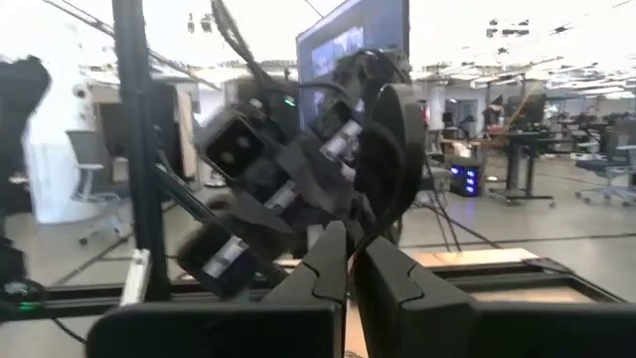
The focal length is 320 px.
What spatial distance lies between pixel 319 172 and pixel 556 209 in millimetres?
5027

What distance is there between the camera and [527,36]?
15.090 ft

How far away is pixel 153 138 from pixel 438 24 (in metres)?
4.980

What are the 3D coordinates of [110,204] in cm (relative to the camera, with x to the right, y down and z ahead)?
(-239.2, 27.4, 366.6)

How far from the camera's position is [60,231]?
3478mm

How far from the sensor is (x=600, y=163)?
191.07 inches

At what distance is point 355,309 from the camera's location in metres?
0.524

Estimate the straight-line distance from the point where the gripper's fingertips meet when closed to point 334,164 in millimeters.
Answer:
149

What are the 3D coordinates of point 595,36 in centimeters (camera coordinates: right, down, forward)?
(396.4, -206.3, 455.9)

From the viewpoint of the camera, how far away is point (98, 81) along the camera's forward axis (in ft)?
11.308

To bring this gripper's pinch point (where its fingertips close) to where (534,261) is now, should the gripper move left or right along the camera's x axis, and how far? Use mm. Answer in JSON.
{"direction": "right", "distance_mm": 426}

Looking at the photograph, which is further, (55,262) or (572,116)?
(572,116)

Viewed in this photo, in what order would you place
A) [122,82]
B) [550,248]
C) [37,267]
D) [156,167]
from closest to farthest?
[122,82] → [156,167] → [37,267] → [550,248]

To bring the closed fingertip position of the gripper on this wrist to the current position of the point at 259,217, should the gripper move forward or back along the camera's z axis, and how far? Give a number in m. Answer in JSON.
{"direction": "forward", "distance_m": 0.143}

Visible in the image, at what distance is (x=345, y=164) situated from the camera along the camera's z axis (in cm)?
25.7

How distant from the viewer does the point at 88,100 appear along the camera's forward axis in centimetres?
343.4

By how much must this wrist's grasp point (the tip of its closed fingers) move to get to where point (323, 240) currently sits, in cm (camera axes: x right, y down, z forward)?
(-0.9, -0.2, -2.1)

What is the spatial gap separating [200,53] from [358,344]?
4644mm

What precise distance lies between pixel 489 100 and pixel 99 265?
5320mm

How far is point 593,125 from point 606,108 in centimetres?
30.3

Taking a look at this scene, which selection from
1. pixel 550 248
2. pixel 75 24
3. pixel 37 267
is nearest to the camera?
pixel 37 267

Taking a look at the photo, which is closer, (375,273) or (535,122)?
(375,273)

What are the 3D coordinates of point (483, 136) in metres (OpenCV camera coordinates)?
(2.563, -0.681, 4.981)

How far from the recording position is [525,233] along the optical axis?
3378 millimetres

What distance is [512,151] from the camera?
4.576 meters

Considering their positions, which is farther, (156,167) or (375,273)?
(156,167)

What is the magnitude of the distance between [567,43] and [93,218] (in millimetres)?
6718
